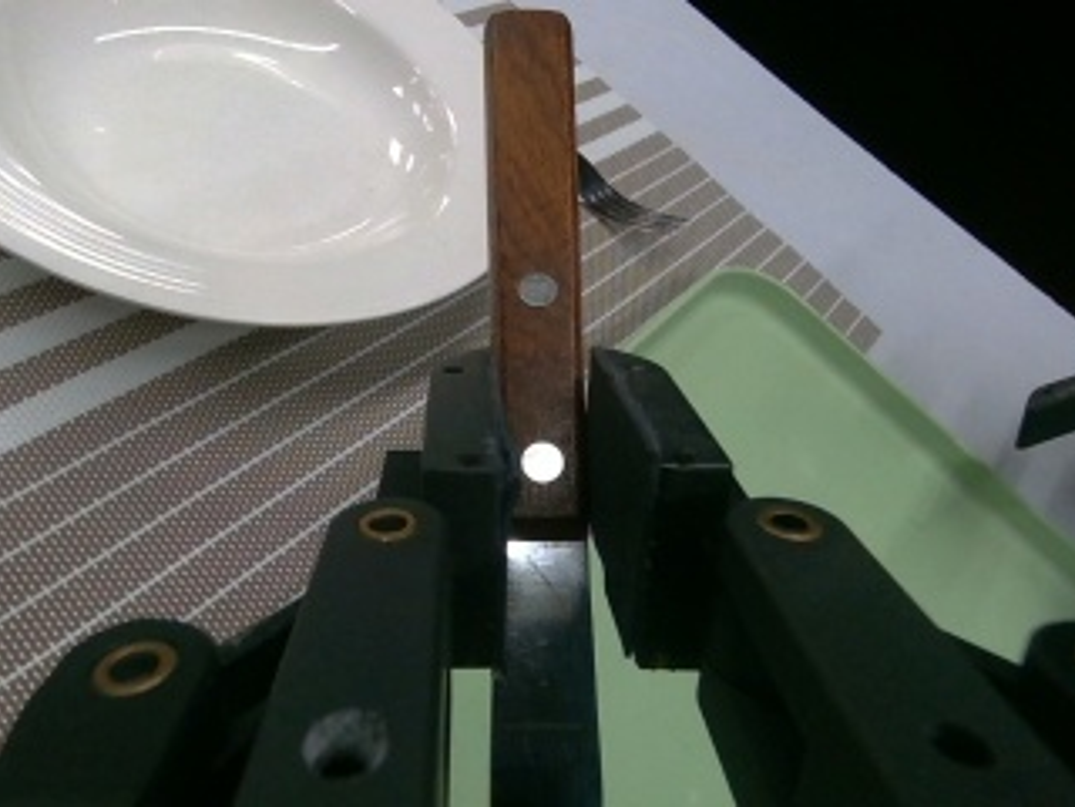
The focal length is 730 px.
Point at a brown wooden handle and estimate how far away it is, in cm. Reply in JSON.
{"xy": [532, 213], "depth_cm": 10.4}
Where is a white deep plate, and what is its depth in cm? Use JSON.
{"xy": [216, 152], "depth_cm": 25.4}
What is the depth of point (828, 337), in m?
0.317
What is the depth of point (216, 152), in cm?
25.4
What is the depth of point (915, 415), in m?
0.309
